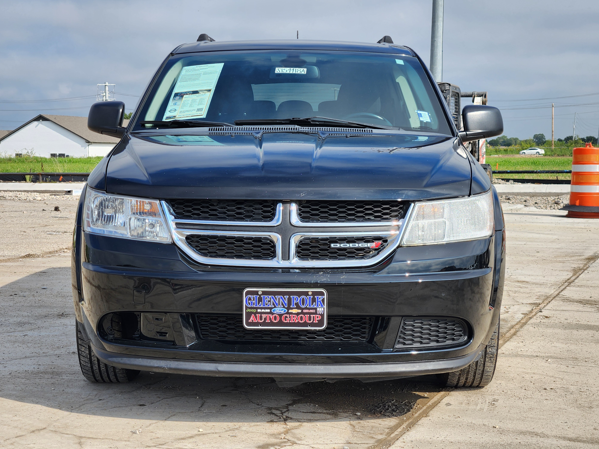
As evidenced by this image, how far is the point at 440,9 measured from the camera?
10.7 meters

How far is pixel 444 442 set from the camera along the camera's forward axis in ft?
8.53

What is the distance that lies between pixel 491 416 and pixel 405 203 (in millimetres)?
1103

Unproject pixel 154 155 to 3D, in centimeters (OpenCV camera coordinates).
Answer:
(-65, -31, 288)

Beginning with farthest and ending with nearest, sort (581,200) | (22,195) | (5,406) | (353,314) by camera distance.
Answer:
(22,195), (581,200), (5,406), (353,314)

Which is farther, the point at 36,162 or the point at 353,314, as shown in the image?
the point at 36,162

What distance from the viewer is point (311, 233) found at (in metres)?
2.49

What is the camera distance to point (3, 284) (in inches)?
224

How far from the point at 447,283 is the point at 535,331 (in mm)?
2164

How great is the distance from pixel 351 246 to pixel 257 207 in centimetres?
40

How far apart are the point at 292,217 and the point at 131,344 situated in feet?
2.79

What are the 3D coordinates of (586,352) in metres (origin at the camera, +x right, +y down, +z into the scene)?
(1.74, 0.78, 3.90)

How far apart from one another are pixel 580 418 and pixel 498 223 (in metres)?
0.95

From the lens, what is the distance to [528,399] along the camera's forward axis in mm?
3129

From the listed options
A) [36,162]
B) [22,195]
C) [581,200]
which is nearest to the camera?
[581,200]

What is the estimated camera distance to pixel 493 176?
26.7 m

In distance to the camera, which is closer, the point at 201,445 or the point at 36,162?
the point at 201,445

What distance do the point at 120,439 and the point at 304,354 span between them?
0.82 meters

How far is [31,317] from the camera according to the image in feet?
14.9

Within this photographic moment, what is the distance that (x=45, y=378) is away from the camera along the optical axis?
3321mm

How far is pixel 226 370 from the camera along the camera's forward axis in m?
2.53

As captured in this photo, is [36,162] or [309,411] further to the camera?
[36,162]

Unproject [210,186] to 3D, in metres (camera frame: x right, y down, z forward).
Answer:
(-0.35, -0.15, 2.54)
